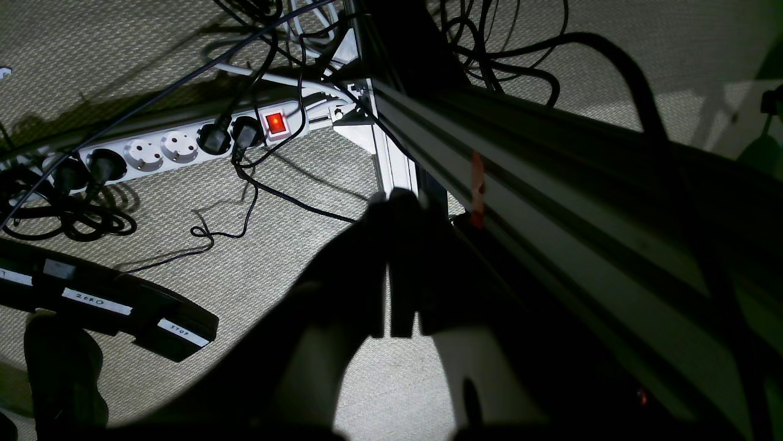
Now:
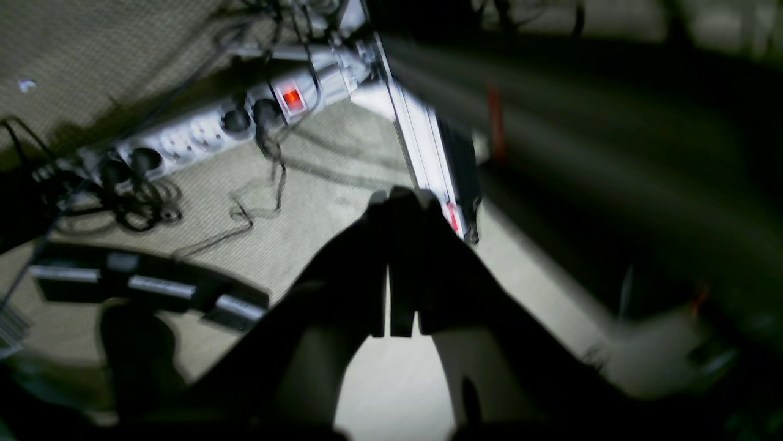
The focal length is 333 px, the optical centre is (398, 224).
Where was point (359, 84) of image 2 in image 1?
[344, 115]
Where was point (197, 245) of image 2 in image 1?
[144, 262]
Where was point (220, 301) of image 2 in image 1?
[161, 323]
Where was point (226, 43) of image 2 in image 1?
[214, 56]
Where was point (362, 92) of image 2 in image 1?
[345, 123]
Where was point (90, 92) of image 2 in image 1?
[58, 84]
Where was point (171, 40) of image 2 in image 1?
[159, 48]
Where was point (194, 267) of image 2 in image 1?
[137, 284]
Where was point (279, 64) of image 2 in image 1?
[267, 85]
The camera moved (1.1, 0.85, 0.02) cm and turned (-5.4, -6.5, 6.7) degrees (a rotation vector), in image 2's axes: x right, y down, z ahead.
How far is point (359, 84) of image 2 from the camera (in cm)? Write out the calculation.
Same point in image 1: (344, 115)
Lens distortion: small
Corrected for the turn = (344, 115) rotated by (5.4, 6.5, -6.7) degrees = (367, 86)
Disparity in x = 367 - 359 = 8 px, too small to triangulate
Depth by eye ≈ 39.1 cm
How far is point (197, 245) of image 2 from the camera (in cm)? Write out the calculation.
Same point in image 1: (144, 262)
Lens distortion: small
Corrected for the turn = (144, 262) rotated by (5.4, 6.5, -6.7) degrees = (205, 254)
Disparity in y = 254 - 245 = 9 px, too small to triangulate
Depth by eye ≈ 47.8 cm
